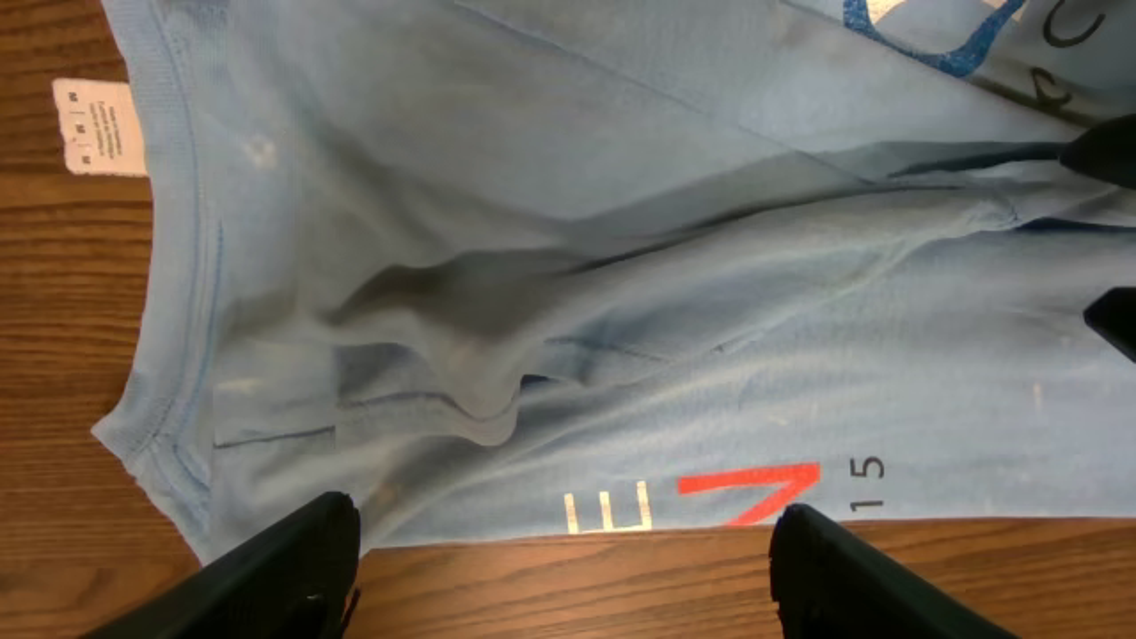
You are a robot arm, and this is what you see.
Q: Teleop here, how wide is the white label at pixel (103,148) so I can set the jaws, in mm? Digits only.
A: 23
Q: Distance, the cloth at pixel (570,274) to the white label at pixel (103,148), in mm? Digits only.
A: 146
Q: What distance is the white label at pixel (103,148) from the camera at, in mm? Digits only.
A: 171
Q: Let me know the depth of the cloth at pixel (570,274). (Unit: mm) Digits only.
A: 185
